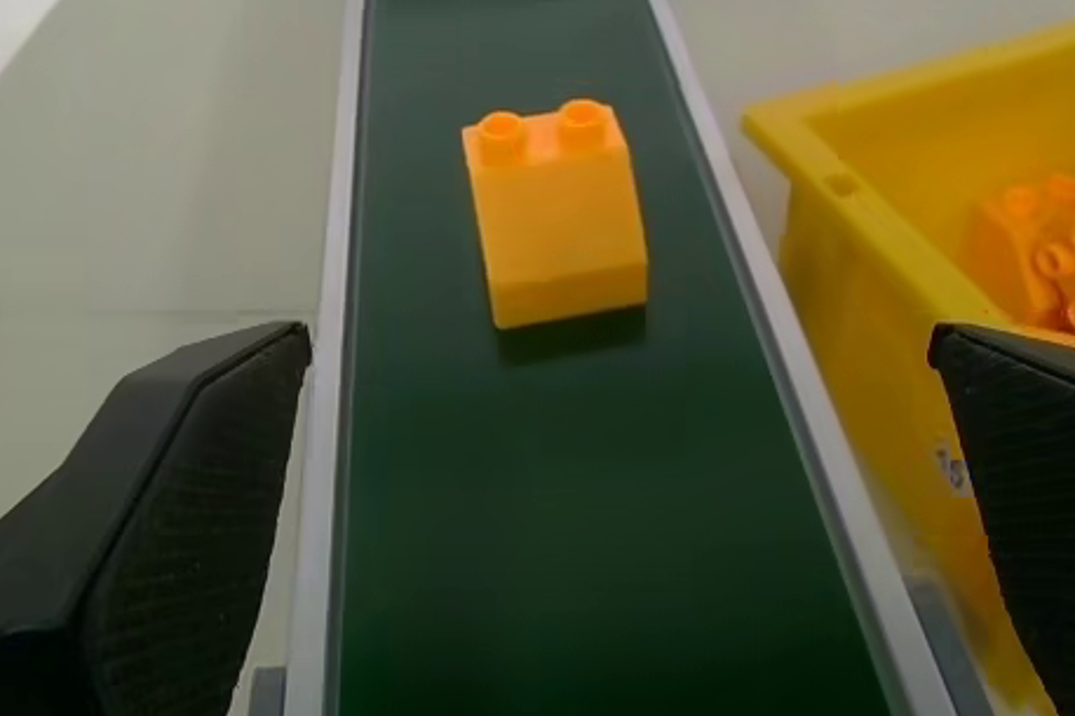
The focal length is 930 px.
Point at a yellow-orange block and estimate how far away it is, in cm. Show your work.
Position in the image: (555, 210)
Endpoints: (541, 113), (575, 317)
Apparent span = √((575 - 541)² + (317 - 113)²) = 207 px
Physical span ≈ 4.0 cm
Depth = focal length · physical span / apparent span = 930 · 4.0 / 207 = 18.0 cm
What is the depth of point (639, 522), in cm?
14.6
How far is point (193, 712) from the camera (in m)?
0.070
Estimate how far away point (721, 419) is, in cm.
16.0
